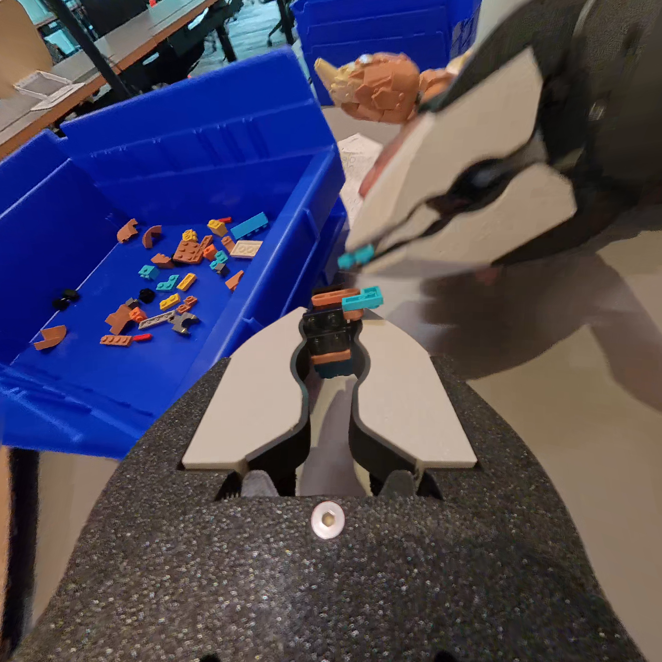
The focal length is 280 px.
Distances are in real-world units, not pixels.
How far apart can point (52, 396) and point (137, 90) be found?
2.11 meters

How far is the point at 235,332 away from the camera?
0.12 meters

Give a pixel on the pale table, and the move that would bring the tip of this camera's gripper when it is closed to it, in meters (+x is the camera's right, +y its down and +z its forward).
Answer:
(573, 448), offset (0.140, 0.077, 0.015)

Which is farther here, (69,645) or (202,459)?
(202,459)

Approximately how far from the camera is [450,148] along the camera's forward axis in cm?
10.4

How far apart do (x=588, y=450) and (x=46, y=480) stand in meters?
0.38

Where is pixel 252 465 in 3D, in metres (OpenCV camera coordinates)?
(-0.018, 0.031, 0.064)

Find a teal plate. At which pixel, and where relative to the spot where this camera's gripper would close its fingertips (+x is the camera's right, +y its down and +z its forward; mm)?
[362,298], offset (13, -4, -33)

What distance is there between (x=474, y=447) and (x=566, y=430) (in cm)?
14.7

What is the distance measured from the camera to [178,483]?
2.32 inches

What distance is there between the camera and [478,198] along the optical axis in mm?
127

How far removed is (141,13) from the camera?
6.691 ft

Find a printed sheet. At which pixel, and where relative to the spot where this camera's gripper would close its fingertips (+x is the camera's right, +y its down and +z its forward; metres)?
(352, 161), offset (0.022, -0.159, 0.131)

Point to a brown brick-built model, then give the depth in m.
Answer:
[379, 89], 0.252 m

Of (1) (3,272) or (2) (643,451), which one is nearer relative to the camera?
(2) (643,451)

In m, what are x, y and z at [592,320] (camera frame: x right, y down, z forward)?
(0.181, -0.007, 0.192)

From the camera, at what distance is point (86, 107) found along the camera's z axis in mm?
1345

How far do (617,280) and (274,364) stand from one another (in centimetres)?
25.7

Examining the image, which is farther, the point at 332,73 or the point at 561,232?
the point at 332,73

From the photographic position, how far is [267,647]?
0.122ft

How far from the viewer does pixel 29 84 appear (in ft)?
3.98

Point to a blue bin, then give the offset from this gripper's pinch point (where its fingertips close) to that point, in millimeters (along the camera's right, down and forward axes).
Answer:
[200, 129], offset (-94, -138, 59)
